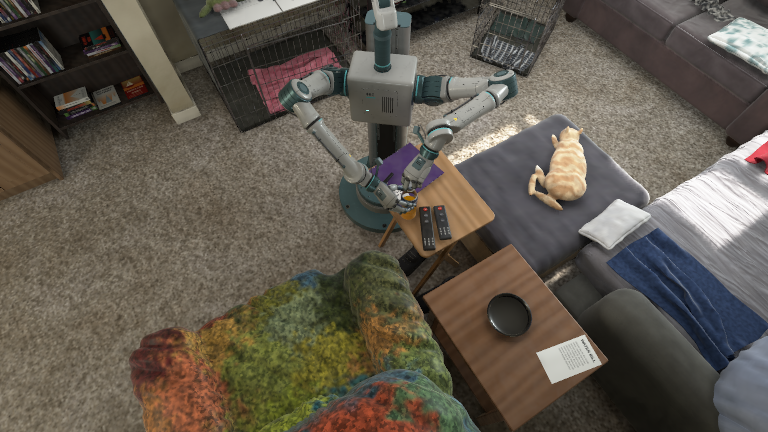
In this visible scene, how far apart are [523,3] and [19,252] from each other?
3876 mm

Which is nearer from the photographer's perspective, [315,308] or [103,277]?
[315,308]

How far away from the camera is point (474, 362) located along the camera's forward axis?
145.7 centimetres

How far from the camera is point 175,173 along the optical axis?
8.334 feet

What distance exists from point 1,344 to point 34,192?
0.919m

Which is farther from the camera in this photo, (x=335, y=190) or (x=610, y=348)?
(x=335, y=190)

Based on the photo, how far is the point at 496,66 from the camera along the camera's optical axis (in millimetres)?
2994

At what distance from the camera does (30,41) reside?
2.202 metres

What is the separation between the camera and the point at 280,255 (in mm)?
2264

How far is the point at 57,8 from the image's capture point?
2133 millimetres

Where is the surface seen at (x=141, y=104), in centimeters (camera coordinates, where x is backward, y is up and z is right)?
(-282.9, 76.7, -166.9)

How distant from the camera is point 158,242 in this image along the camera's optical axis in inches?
90.78

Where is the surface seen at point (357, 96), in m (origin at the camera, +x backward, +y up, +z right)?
(-1.635, 0.475, -0.105)

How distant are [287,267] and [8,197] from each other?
177.5 cm

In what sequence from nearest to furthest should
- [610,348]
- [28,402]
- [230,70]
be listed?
[610,348], [28,402], [230,70]

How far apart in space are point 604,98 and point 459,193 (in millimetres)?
1833

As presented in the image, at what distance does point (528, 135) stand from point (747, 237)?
1.048 meters

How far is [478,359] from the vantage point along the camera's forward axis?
1462mm

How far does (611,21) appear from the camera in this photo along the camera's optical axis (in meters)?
2.936

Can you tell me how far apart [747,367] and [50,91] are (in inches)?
148.45

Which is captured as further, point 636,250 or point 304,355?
point 636,250

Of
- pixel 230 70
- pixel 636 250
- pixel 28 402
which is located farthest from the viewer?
pixel 230 70

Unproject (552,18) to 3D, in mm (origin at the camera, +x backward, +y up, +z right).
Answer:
(-2762, 1327, 1132)
